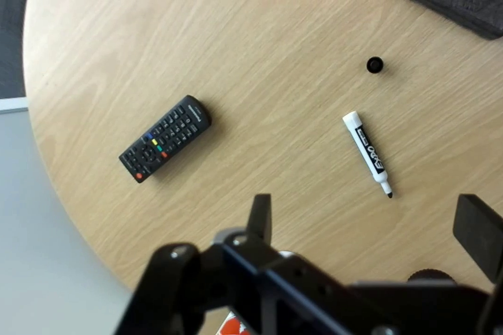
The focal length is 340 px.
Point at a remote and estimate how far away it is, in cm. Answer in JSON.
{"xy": [165, 139], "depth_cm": 47.1}
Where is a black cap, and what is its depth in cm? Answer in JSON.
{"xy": [374, 65], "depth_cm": 37.7}
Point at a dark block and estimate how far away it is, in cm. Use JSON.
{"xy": [476, 13], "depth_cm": 34.0}
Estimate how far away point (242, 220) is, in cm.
51.1
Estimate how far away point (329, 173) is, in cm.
45.6
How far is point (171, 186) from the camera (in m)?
0.52
